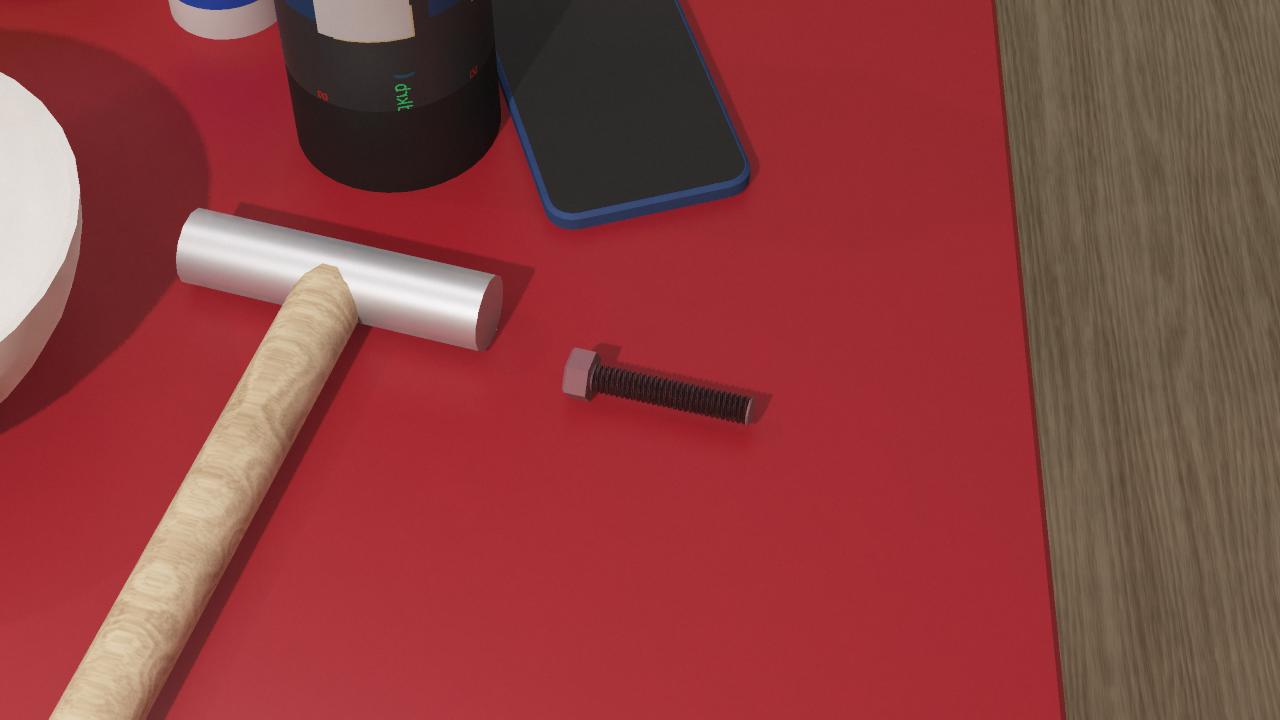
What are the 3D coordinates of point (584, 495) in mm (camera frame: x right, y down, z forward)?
(-18, 44, 806)

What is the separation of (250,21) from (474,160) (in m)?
0.12

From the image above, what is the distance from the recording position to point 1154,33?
2.33 meters

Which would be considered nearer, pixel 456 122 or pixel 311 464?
pixel 311 464

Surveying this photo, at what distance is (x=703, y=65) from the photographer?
928 millimetres

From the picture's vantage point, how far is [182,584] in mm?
757

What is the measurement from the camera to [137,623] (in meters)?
0.74

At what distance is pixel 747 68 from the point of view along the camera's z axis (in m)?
0.94

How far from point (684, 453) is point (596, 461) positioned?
29mm

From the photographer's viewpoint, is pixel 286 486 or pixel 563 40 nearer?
pixel 286 486

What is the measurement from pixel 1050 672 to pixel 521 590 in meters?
0.17

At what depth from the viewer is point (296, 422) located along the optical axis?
80.9cm

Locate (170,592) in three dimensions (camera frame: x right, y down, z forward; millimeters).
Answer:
(-143, 71, 754)

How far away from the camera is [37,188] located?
849 mm

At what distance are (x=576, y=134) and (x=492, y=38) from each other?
4.7 centimetres

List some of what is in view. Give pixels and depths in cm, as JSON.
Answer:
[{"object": "bolt", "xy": [650, 389], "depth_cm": 82.1}]

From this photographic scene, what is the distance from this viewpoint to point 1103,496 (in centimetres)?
196.9

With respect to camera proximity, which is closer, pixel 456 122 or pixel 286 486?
pixel 286 486
